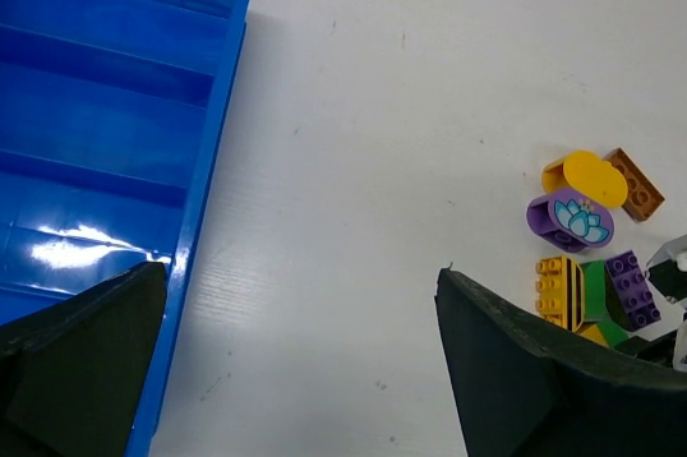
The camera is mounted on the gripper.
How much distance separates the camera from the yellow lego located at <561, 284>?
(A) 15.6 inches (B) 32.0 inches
A
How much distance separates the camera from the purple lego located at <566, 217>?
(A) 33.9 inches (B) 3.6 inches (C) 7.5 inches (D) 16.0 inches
D
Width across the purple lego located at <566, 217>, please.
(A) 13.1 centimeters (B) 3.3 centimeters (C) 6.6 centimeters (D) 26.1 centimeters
C
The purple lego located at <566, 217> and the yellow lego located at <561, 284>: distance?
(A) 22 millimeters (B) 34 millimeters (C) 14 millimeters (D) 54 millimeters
D
